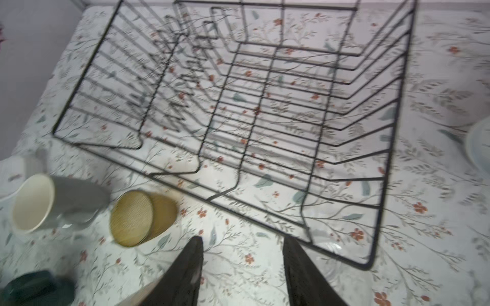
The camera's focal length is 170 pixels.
[request] What lateral offset do the fingertips have to make up to be aligned with the dish rack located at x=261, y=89? Answer in centimetres. No need to be exact. Just the number. Use signs: + is right.
[reply] 3
[request] Along the gripper's pointing direction, how far is the fingertip plane from the dish rack? Answer in centimetres. No need to be exact. Just the number.
[reply] 29
